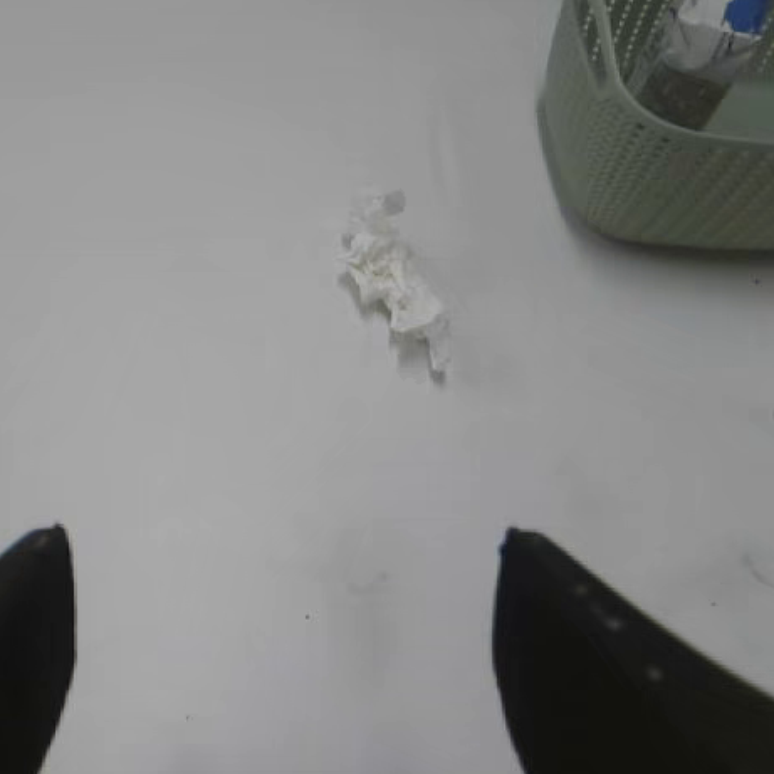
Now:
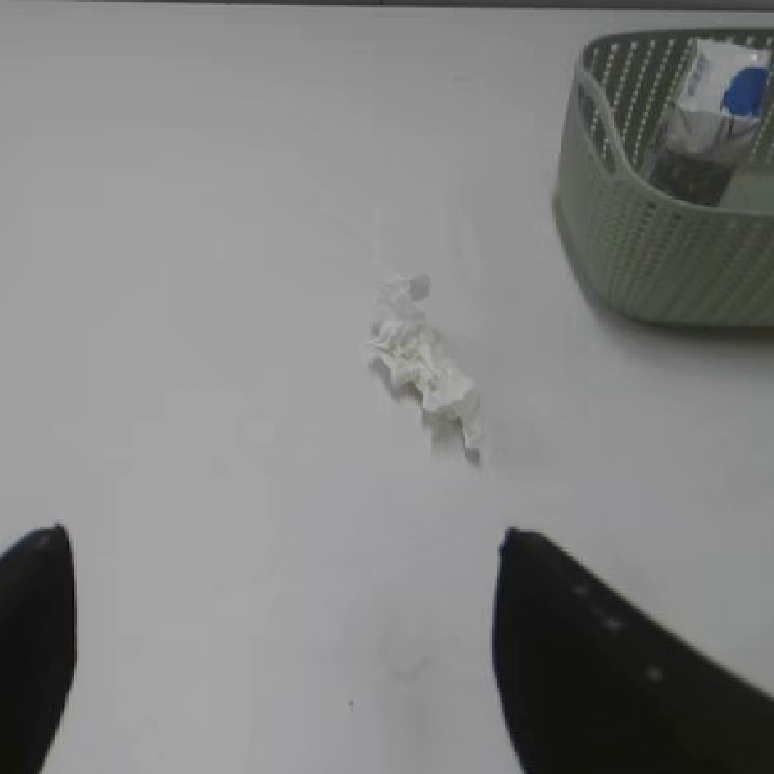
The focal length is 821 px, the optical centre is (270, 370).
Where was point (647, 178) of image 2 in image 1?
[637, 94]
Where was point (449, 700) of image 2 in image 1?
[401, 616]
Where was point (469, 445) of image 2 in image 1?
[435, 367]
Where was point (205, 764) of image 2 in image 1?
[166, 673]
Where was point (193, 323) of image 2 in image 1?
[159, 227]
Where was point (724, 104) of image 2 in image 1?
[726, 18]
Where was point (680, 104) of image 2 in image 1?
[681, 15]
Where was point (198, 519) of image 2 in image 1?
[162, 435]
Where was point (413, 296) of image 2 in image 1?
[388, 211]
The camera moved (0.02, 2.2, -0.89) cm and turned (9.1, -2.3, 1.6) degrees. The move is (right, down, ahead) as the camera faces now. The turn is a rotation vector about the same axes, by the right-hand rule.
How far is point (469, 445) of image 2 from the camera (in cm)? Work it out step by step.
In image 1: (435, 367)
Lens distortion: small
Without the rotation = (435, 367) rotated by (-9.1, 2.3, -1.6) degrees = (474, 494)
Shift in y = 494 - 445 = 49 px
Pixels from centre = 494 - 370 = 124 px
Depth = (focal length * move down - pixels from centre * move ahead) / shift = (821 * 2.2 - 124 * (-0.89)) / 49 = (1806.2 - (-110.36)) / 49 = 1916.56 / 49 = 39.1 cm
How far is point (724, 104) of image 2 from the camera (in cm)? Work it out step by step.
In image 1: (726, 18)
Lens distortion: small
Without the rotation = (726, 18) rotated by (-9.1, 2.3, -1.6) degrees = (736, 145)
Shift in y = 145 - 104 = 41 px
Pixels from centre = 145 - 370 = -225 px
Depth = (focal length * move down - pixels from centre * move ahead) / shift = (821 * 2.2 - (-225) * (-0.89)) / 41 = (1806.2 - 200.25) / 41 = 1605.95 / 41 = 39.2 cm
